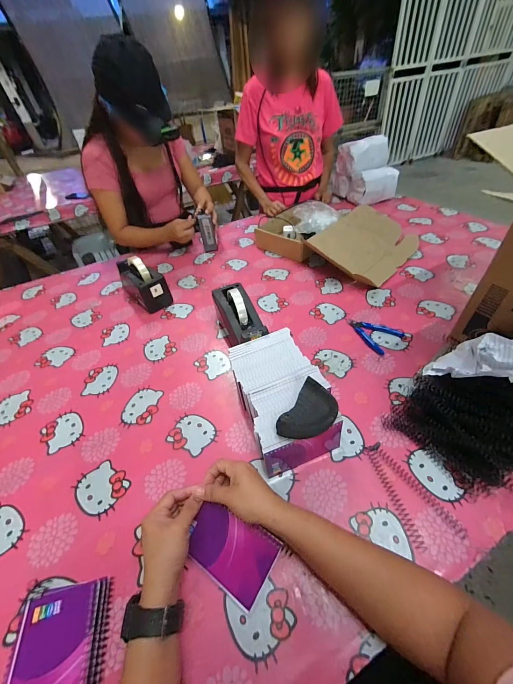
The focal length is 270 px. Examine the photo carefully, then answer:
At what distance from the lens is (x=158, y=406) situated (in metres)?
0.55

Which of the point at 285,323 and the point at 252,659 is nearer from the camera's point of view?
the point at 252,659

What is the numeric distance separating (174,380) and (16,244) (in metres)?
1.84

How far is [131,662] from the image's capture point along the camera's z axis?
0.27m

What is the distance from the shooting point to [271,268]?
0.88 meters

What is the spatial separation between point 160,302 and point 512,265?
0.76 metres

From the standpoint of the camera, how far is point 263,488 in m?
0.36

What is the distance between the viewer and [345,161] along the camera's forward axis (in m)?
1.14

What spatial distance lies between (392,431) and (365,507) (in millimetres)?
138

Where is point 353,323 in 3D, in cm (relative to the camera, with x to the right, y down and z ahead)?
(23.6, -4.6, 66.1)

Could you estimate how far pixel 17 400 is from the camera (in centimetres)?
59.3

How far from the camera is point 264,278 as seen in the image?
33.43 inches

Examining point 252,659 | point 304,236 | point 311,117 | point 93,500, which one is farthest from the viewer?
point 311,117

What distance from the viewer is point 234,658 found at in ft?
1.01

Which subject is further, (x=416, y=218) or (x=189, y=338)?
(x=416, y=218)

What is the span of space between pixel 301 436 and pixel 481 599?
3.703 feet

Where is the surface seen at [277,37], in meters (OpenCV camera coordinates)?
(0.071, -1.036, 0.924)

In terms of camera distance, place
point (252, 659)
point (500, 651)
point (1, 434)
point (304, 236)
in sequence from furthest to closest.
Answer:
1. point (304, 236)
2. point (1, 434)
3. point (252, 659)
4. point (500, 651)

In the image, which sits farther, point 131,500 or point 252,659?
point 131,500

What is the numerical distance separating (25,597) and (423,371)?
0.67 m

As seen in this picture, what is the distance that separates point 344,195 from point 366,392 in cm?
104.6

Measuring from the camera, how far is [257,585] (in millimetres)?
342

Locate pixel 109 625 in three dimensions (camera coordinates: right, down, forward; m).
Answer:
(-0.180, 0.348, 0.334)
